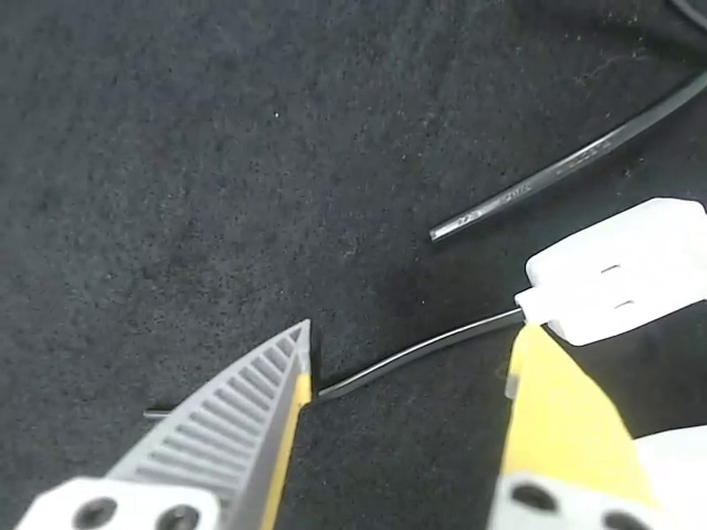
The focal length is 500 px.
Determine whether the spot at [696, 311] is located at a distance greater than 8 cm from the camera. yep
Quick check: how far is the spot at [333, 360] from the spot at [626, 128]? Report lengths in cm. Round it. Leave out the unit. 12
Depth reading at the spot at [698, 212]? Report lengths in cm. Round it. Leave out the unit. 14
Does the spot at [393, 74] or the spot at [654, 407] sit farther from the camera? spot at [654, 407]
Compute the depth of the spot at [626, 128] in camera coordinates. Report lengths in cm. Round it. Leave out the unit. 15
